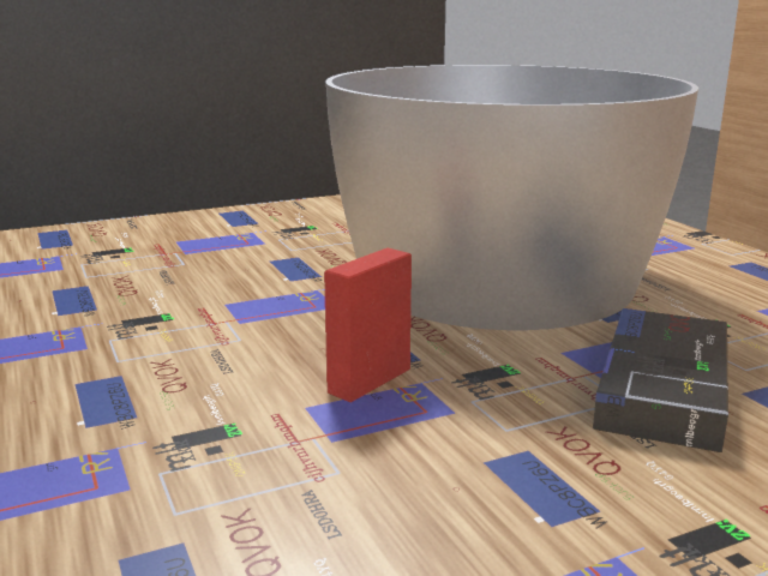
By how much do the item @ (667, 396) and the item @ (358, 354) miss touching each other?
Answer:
Roughly 100 mm.
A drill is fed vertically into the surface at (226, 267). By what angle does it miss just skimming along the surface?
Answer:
Roughly 90°.
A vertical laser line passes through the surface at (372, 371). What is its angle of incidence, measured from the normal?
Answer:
Roughly 90°.
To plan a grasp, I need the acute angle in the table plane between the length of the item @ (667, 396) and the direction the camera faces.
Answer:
Roughly 21°.
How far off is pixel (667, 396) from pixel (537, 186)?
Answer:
Roughly 135 mm.
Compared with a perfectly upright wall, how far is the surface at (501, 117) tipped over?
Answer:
Roughly 2°.
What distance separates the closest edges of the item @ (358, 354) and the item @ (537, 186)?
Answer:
Roughly 49 mm.
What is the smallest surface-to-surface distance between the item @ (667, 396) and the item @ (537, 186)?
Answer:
Roughly 22 mm.
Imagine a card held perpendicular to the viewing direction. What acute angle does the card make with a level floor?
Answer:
Roughly 70°.
